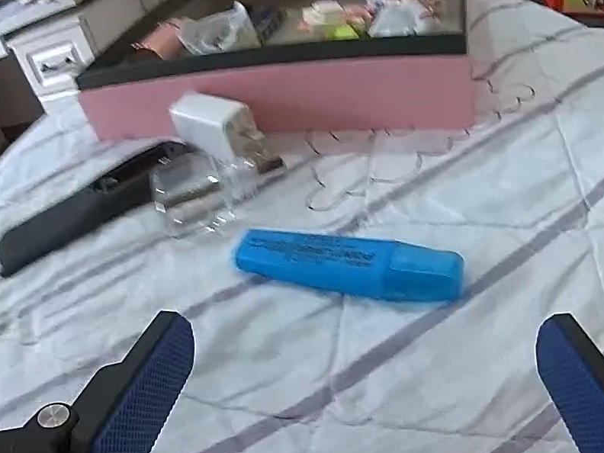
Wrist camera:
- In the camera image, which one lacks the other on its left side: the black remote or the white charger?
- the black remote
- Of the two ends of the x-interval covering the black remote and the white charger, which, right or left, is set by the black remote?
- left
